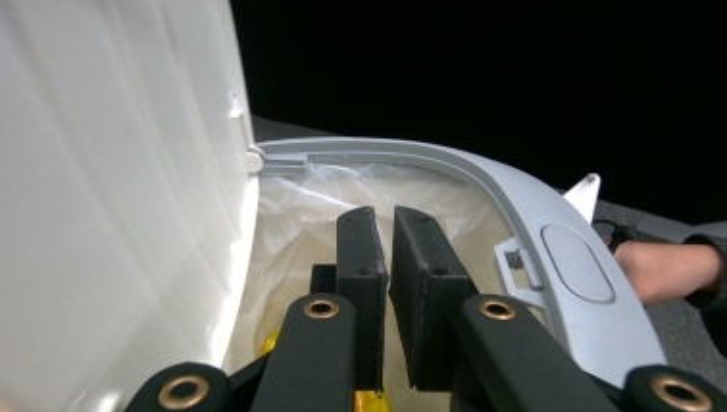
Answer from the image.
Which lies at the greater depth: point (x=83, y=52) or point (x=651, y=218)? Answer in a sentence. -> Point (x=651, y=218) is deeper.
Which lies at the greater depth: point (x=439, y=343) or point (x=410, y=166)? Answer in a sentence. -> Point (x=410, y=166) is deeper.
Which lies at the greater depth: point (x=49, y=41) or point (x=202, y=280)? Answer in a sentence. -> Point (x=202, y=280) is deeper.
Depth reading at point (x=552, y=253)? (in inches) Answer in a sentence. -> Its depth is about 6.8 inches.
